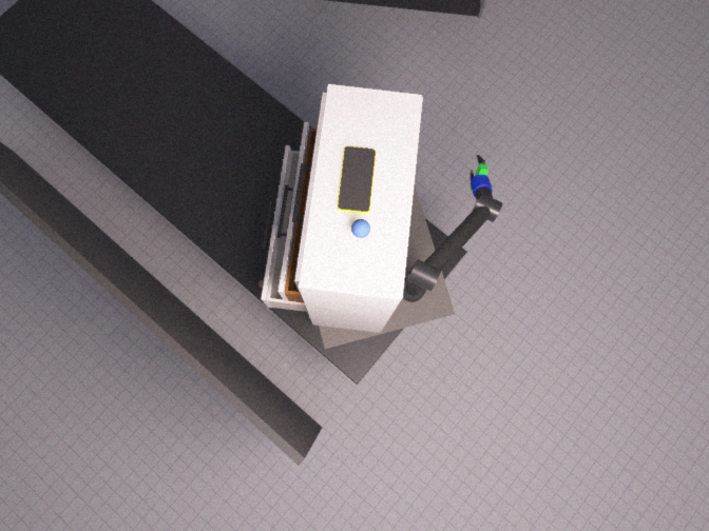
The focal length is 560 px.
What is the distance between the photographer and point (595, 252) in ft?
8.40

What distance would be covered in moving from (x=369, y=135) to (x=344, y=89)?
0.13 m

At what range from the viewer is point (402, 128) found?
51.19 inches

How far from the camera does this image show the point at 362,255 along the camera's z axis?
122.8cm

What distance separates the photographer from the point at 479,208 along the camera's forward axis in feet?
5.34

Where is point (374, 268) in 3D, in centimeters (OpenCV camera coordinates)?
(4.2, 0.6, 122.3)

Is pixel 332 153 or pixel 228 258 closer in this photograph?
pixel 332 153

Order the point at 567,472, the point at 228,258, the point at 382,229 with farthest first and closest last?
the point at 567,472
the point at 228,258
the point at 382,229

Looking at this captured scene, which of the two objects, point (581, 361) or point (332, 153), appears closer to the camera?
point (332, 153)

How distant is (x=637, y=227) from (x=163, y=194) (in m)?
2.08

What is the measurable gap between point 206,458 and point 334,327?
94.6 centimetres

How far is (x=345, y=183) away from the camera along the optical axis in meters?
1.26

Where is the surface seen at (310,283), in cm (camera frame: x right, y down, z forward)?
(-9.5, 4.0, 121.1)

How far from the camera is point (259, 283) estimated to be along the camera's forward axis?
1.79 meters

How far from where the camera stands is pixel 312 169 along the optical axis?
128.4 centimetres

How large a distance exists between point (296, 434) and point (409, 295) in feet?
2.01

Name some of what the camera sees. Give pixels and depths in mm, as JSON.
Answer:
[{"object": "phone", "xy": [357, 179], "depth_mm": 1260}, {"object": "ball", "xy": [361, 229], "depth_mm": 1199}]

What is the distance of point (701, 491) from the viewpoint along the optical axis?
233.7cm
